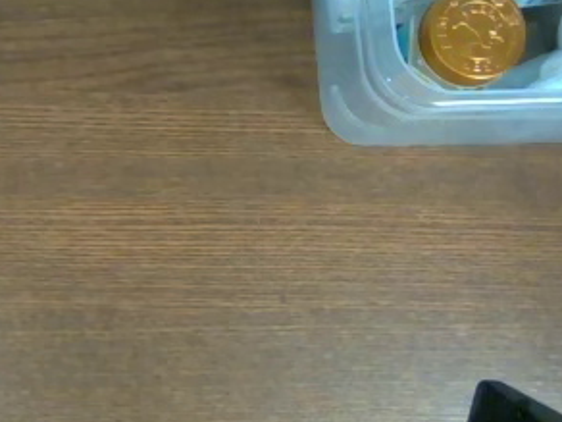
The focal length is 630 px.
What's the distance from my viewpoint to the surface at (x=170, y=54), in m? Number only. 0.293
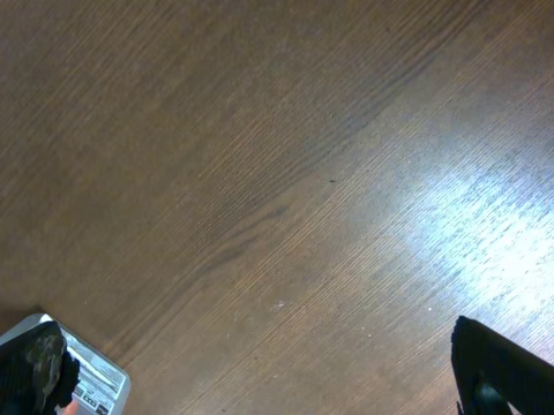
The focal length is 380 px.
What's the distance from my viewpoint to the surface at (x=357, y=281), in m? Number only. 0.339
